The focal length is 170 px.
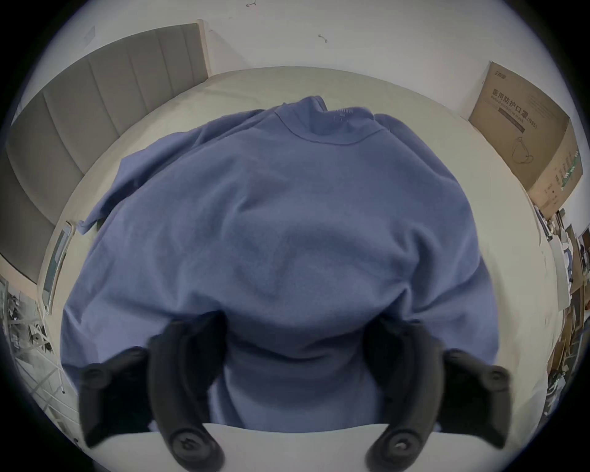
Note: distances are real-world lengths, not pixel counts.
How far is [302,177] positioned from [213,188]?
0.093 meters

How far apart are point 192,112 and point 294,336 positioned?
1.331 ft

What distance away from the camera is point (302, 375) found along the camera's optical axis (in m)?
0.105

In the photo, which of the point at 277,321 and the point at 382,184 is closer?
the point at 277,321

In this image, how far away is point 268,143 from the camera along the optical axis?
0.662 feet

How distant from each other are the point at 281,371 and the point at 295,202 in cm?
14.2

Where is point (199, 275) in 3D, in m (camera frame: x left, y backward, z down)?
(0.077, -0.124, 0.031)

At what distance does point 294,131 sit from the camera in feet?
0.724

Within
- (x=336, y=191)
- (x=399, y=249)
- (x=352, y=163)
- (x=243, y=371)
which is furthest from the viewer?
(x=352, y=163)

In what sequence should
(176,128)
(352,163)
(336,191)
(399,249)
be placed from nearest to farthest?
(399,249), (336,191), (352,163), (176,128)

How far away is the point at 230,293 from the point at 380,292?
11.1cm

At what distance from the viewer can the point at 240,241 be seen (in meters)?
0.134

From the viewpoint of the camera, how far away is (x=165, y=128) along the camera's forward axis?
22.9 centimetres

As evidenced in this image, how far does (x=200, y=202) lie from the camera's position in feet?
0.488

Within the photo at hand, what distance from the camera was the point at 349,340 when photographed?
0.122 meters

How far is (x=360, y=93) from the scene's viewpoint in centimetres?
31.5

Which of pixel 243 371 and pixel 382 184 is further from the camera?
pixel 382 184

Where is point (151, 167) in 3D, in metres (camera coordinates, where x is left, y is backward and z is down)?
(0.216, -0.191, -0.103)

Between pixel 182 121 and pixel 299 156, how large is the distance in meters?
0.244

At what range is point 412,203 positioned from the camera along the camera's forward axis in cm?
16.2

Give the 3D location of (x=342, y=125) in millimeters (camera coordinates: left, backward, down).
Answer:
(-71, -224, -169)

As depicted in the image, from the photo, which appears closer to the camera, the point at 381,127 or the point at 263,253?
the point at 263,253

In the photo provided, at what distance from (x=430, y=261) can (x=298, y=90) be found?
39.5cm
